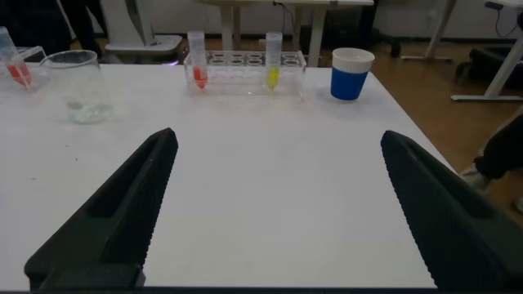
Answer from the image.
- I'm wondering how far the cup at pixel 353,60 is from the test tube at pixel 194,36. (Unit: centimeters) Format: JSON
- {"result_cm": 31.2}
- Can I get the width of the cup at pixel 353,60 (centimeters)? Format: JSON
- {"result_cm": 6.6}
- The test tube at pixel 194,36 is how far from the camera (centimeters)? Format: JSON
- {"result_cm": 49.5}
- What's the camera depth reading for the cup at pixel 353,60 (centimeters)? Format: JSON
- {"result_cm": 52.8}
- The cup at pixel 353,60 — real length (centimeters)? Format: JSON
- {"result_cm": 10.5}
